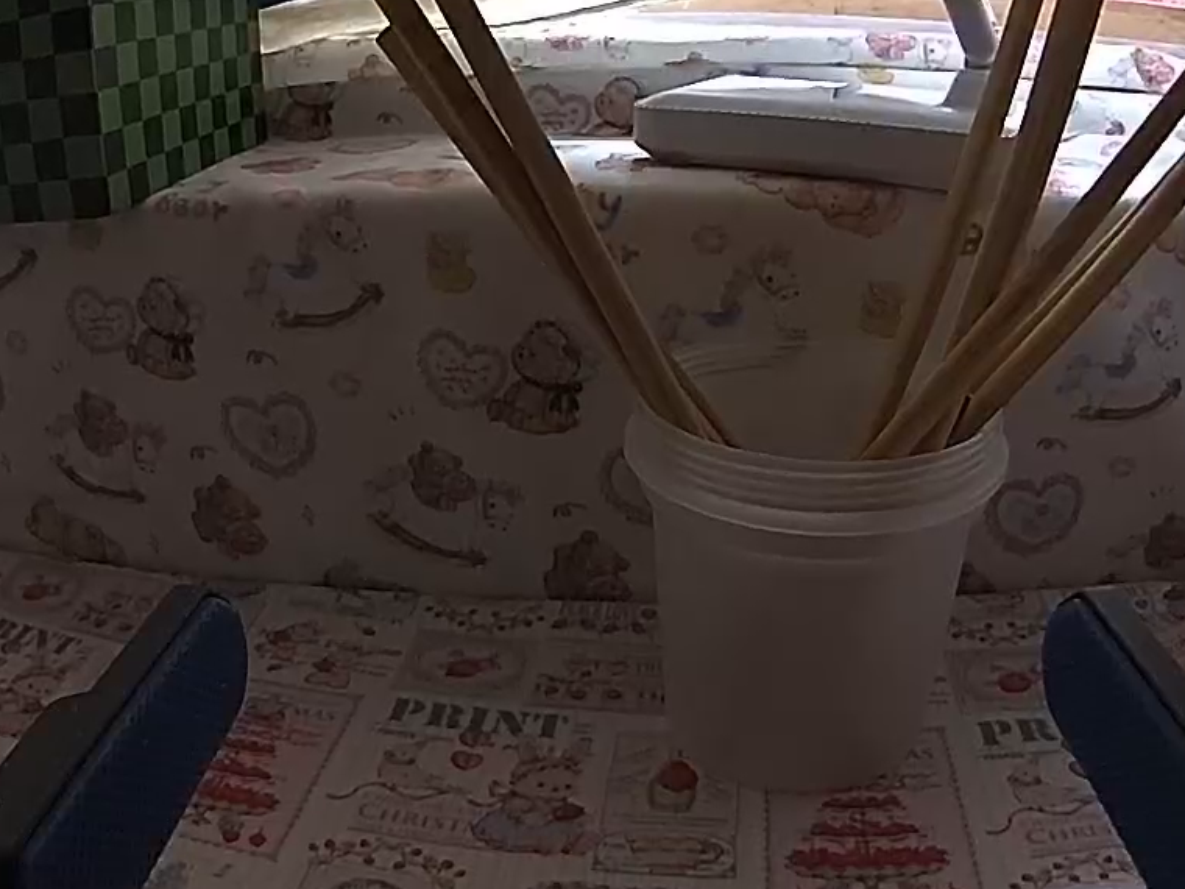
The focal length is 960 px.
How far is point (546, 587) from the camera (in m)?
0.323
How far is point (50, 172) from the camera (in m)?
0.258
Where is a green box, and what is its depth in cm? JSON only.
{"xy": [10, 21], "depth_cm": 24.0}
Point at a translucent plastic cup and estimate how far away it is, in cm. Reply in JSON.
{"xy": [806, 584], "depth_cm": 20.7}
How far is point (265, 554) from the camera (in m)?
0.323
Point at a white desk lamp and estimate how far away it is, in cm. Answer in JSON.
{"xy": [902, 133], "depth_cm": 27.0}
